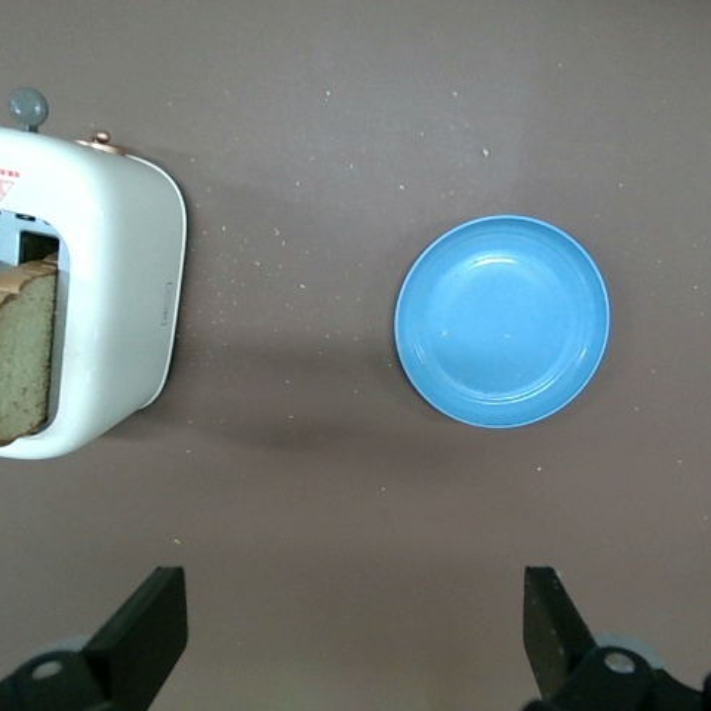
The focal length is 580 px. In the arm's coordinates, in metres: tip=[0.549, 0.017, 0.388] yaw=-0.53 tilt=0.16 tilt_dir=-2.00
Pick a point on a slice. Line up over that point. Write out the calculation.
Slice: at (0, 329)
Spot straight below the gripper: (374, 326)
Offset right in the picture ≈ -0.207 m
Offset up in the picture ≈ 0.045 m
Picture right, in the arm's axes = (cos(yaw), sin(yaw)) = (cos(-0.53), sin(-0.53)) = (0.863, -0.506)
Picture up, in the arm's axes = (-sin(yaw), cos(yaw)) = (0.506, 0.863)
Move = offset right × picture right + offset up × picture up = -0.207 × (0.863, -0.506) + 0.045 × (0.506, 0.863) = (-0.156, 0.144) m
Goal = tip + move = (0.549, 0.017) + (-0.156, 0.144) = (0.393, 0.161) m
Distance to move = √((-0.156)² + 0.144²) = 0.212 m
Lined up already (within 0.02 m)? 0.212 ≥ 0.02, so no
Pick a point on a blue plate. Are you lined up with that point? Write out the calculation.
Blue plate: at (501, 314)
Spot straight below the gripper: (374, 326)
Offset right in the picture ≈ 0.119 m
Offset up in the picture ≈ 0.010 m
Picture right, in the arm's axes = (cos(yaw), sin(yaw)) = (cos(-0.53), sin(-0.53)) = (0.863, -0.506)
Picture up, in the arm's axes = (-sin(yaw), cos(yaw)) = (0.506, 0.863)
Move = offset right × picture right + offset up × picture up = 0.119 × (0.863, -0.506) + 0.010 × (0.506, 0.863) = (0.108, -0.052) m
Goal = tip + move = (0.549, 0.017) + (0.108, -0.052) = (0.657, -0.035) m
Distance to move = √(0.108² + (-0.052)²) = 0.120 m
Lined up (within 0.02 m)? 0.120 ≥ 0.02, so no
